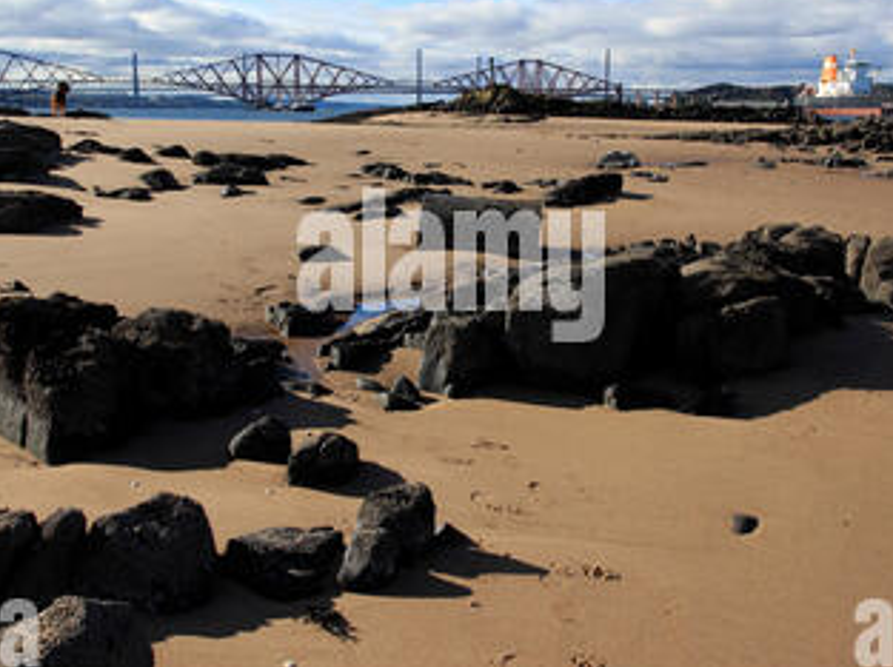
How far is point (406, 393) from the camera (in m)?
6.523
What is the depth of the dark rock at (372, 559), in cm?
385.4
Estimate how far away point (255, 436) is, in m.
5.355
